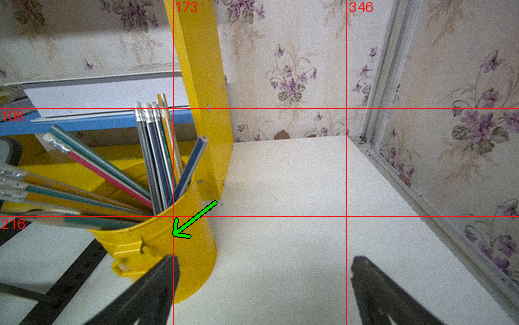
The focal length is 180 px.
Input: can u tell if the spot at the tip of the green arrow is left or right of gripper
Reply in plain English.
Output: I'm going with left.
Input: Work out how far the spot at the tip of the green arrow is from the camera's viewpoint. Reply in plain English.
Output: 15.5cm, roughly.
